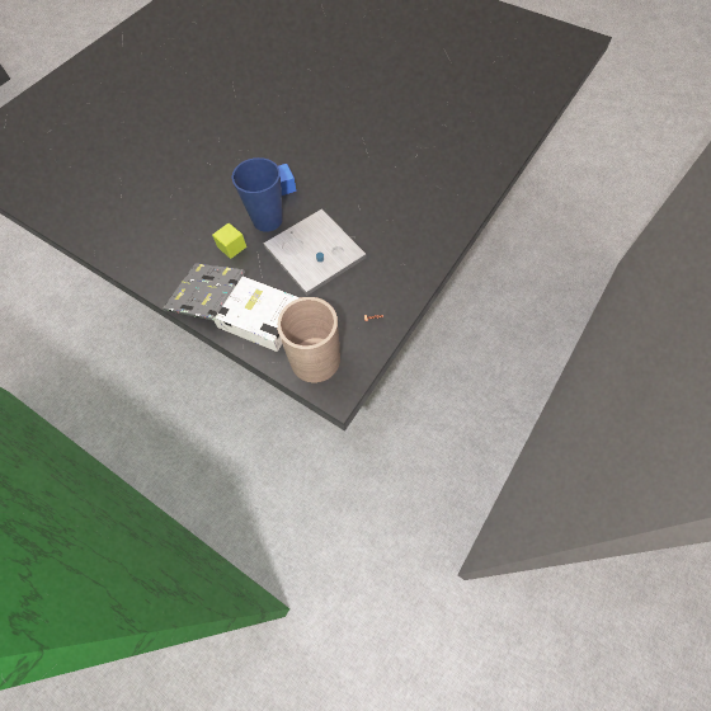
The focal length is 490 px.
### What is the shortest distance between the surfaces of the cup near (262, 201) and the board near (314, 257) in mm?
20 mm

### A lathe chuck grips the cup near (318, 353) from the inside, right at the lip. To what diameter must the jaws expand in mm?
69 mm

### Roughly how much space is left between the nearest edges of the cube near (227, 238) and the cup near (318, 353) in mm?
203 mm

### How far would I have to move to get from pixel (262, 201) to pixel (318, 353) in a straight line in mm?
294 mm

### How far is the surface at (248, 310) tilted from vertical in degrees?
90 deg

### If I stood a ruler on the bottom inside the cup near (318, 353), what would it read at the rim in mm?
105 mm

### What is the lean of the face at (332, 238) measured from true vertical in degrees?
90 deg

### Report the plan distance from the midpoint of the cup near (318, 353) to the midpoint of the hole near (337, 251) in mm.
198 mm

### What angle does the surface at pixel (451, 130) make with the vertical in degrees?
90 deg

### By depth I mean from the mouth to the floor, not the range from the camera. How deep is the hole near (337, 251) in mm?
7 mm

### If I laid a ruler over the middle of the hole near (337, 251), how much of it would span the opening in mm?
20 mm

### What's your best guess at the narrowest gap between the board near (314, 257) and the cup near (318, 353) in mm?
78 mm

